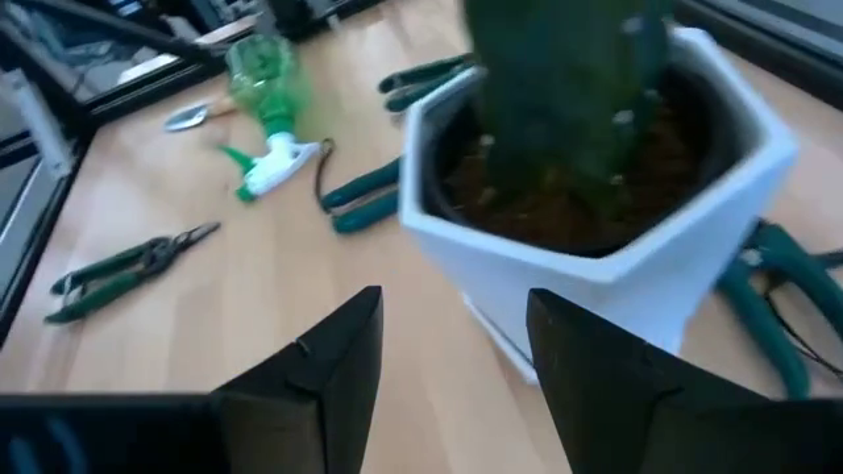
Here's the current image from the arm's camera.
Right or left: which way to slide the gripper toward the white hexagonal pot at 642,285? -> Right.
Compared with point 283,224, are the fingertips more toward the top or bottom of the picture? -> Bottom.
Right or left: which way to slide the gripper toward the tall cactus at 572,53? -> Right.
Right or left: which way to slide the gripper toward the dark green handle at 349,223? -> Left.
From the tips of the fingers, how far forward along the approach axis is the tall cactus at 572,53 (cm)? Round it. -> 3 cm.
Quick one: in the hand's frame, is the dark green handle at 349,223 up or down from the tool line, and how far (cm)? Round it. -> Down by 6 cm.
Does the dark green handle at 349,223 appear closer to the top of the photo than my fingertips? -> Yes.
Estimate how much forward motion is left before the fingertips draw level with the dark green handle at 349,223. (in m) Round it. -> 0.24 m.
